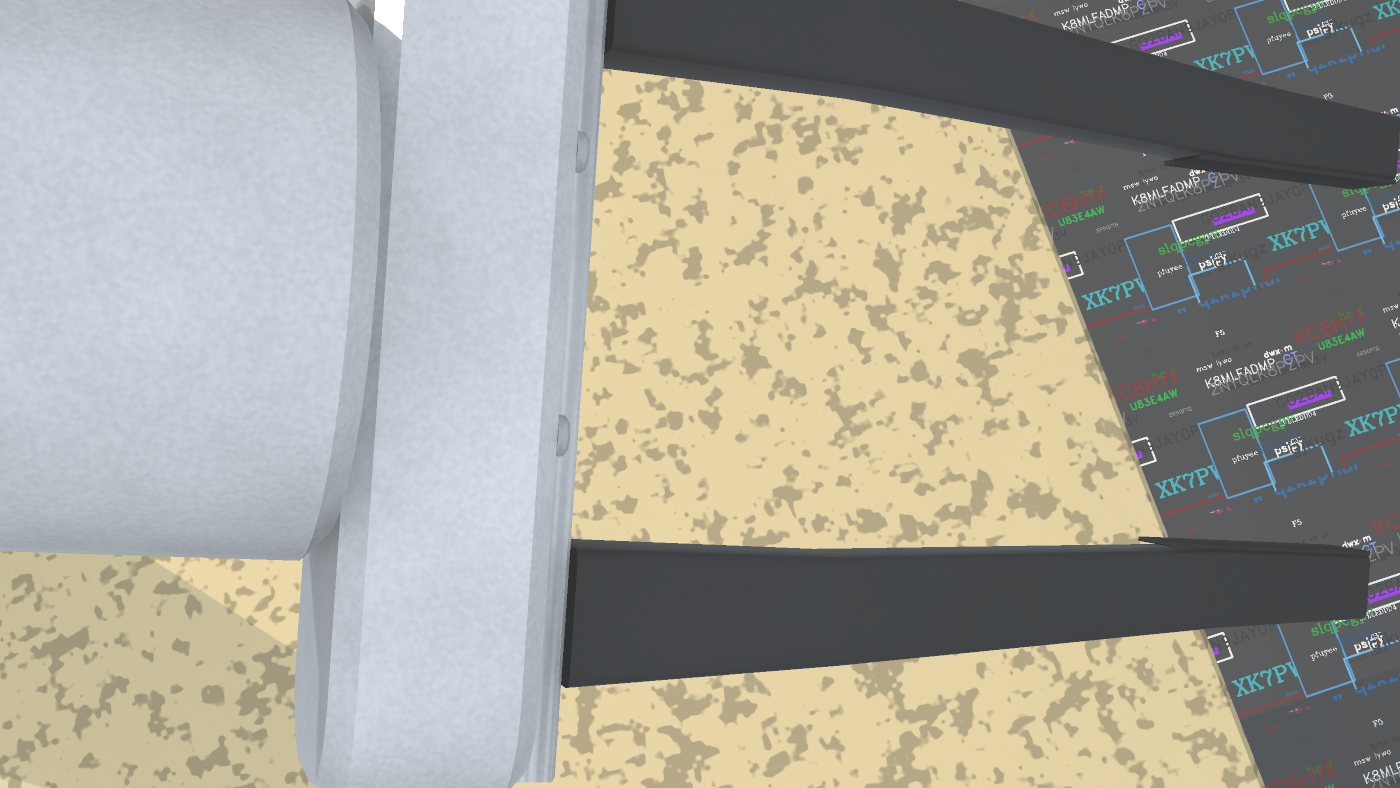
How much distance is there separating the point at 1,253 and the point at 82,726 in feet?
1.103

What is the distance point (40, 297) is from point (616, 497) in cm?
32.2

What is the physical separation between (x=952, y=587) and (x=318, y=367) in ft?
0.317

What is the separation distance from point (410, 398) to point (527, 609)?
0.028 meters

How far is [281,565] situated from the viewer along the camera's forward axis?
48.2 centimetres

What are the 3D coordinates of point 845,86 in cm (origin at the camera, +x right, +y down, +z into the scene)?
(1.9, -4.1, 23.0)

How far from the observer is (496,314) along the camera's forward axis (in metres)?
0.199

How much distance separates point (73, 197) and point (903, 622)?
11.9cm

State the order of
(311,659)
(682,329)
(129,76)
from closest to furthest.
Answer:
(129,76), (311,659), (682,329)

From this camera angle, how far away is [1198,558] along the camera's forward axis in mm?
249

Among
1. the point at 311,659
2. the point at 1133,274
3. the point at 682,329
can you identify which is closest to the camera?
the point at 311,659

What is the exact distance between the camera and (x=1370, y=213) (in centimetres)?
136.2

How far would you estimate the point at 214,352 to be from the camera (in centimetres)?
17.6

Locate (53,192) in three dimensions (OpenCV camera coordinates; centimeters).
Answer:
(-6.3, -2.0, 17.0)

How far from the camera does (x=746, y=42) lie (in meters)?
0.222

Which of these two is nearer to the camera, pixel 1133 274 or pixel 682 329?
pixel 682 329

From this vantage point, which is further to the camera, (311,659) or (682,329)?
(682,329)

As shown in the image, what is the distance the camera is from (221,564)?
482mm

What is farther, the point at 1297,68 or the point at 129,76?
the point at 1297,68

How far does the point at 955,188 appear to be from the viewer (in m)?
0.508

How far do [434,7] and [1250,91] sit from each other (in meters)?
0.122

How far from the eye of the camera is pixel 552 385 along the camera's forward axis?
0.203m

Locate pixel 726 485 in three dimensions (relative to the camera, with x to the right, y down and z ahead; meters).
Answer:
(0.007, 0.026, 0.487)
